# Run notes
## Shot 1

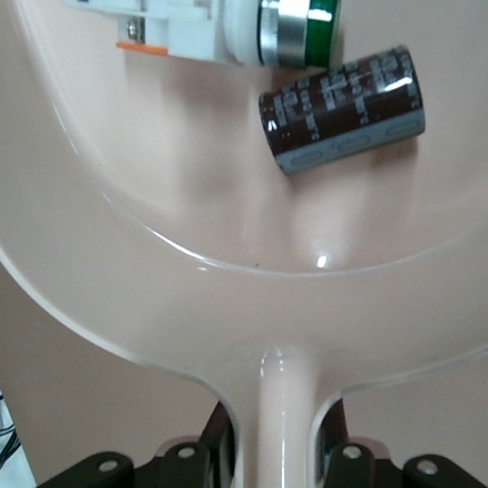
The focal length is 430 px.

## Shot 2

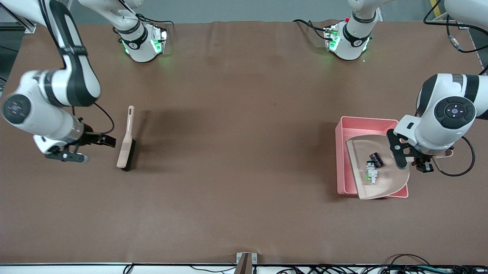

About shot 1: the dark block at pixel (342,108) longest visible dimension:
5.9 centimeters
